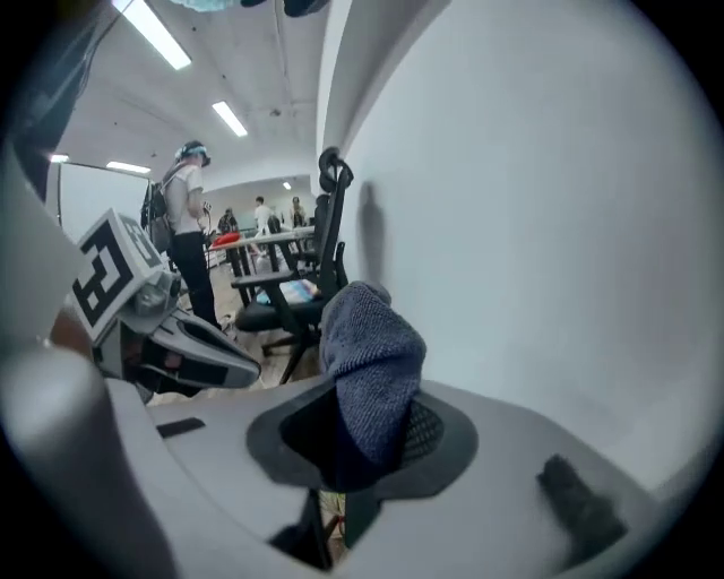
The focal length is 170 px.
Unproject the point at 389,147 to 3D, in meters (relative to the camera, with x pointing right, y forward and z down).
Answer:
(0.084, 0.499, -0.502)

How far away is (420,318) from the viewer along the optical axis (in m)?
0.50

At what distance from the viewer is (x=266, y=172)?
10.847 feet

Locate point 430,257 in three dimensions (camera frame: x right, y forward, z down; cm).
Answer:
(16.2, 41.2, -8.1)

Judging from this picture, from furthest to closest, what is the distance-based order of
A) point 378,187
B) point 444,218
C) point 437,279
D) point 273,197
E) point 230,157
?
1. point 273,197
2. point 230,157
3. point 378,187
4. point 437,279
5. point 444,218

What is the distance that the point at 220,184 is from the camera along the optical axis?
315.5cm

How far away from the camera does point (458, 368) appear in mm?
346

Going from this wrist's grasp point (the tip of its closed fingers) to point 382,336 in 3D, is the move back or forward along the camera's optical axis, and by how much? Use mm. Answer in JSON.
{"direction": "back", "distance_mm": 28}

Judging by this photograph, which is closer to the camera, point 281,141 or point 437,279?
point 437,279

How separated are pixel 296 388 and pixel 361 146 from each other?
1.08 metres

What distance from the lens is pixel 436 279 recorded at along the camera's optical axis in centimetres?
40.3

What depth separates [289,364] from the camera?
887 mm

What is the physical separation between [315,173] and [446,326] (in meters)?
4.52

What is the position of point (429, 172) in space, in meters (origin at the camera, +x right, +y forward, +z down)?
(0.151, 0.349, -0.281)

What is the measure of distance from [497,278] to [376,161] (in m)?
0.68

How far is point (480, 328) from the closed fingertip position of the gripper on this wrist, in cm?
28.5

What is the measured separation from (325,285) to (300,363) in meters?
0.63

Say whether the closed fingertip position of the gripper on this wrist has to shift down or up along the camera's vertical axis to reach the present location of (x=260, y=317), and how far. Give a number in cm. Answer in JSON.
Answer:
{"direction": "down", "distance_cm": 7.1}

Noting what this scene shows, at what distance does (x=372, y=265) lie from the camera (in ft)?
2.85

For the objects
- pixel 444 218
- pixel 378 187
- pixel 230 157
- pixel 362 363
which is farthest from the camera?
pixel 230 157

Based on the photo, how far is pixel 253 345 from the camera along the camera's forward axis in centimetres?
119.0

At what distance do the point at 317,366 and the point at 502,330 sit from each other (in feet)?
3.37

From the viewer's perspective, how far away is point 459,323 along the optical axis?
0.34 metres

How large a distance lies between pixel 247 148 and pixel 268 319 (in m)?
4.72

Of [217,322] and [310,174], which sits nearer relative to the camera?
[217,322]

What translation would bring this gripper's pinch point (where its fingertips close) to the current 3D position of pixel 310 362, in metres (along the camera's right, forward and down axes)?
(-0.355, 0.931, 0.424)
